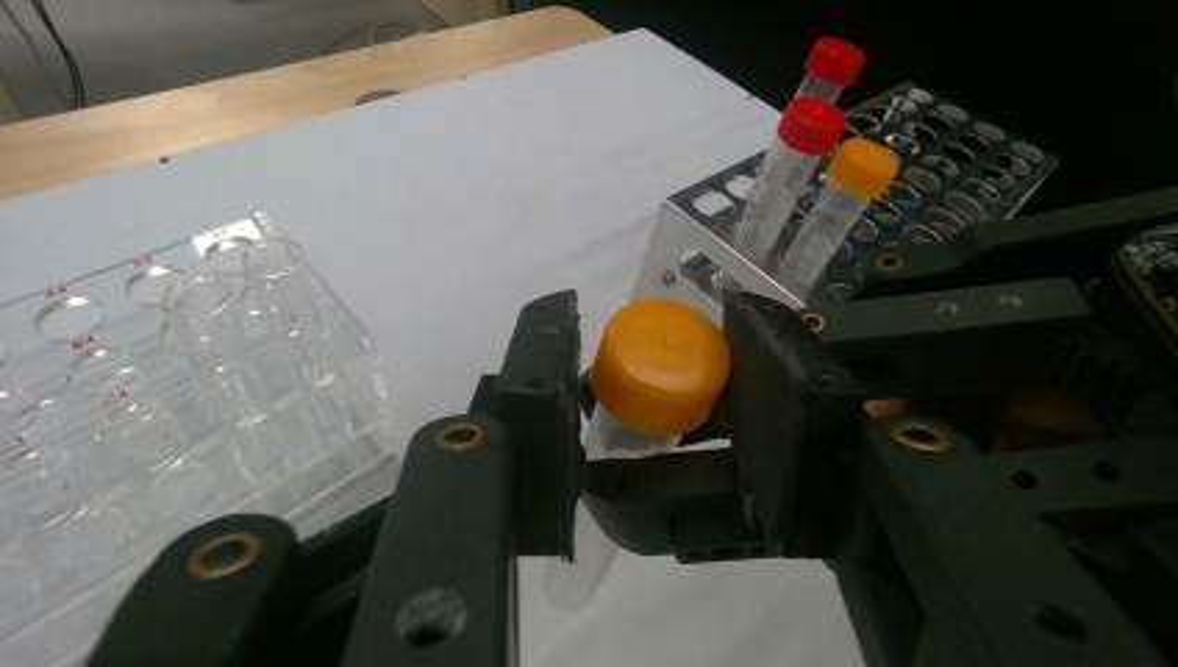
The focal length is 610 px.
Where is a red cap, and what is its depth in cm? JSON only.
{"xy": [807, 129], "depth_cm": 20.5}
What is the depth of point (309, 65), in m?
0.452
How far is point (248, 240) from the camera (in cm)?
21.0
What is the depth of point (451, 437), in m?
0.073
